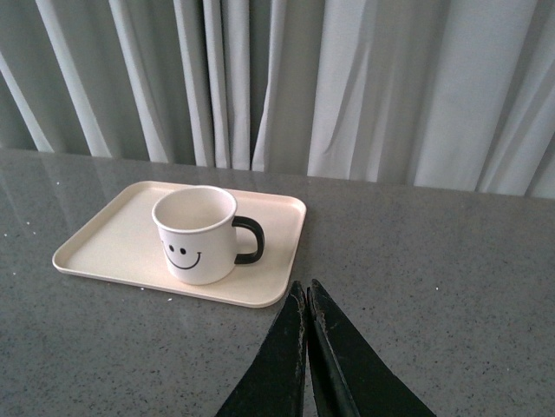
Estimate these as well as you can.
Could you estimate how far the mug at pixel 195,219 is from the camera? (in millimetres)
446
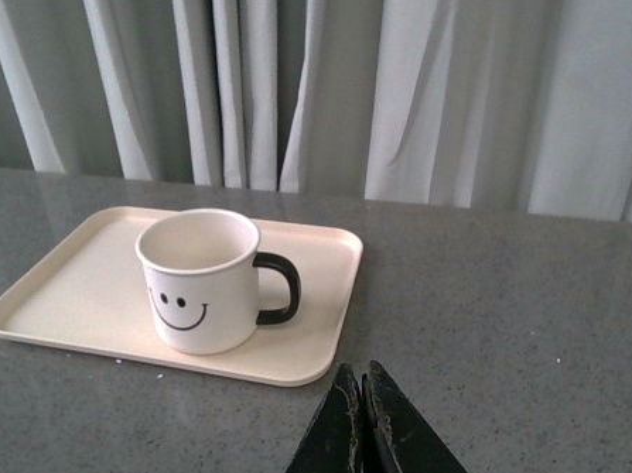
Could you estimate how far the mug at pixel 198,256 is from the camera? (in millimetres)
490
